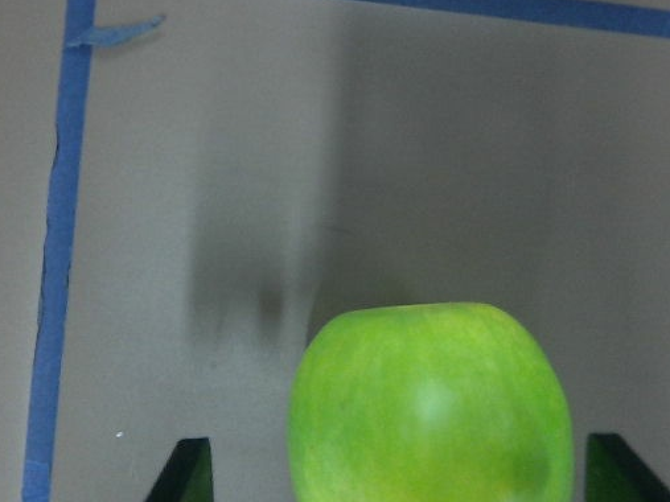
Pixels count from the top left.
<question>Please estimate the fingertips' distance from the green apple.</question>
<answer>roughly 1.9 cm</answer>
